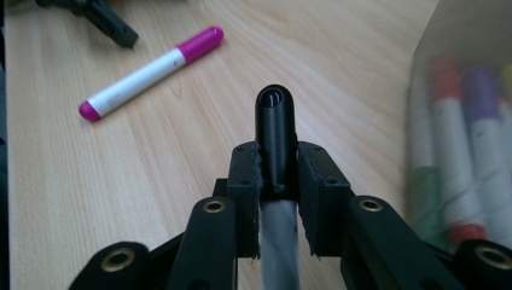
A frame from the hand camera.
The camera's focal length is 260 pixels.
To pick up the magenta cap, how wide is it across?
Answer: about 1.7 cm
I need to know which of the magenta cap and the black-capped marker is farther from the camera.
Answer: the magenta cap
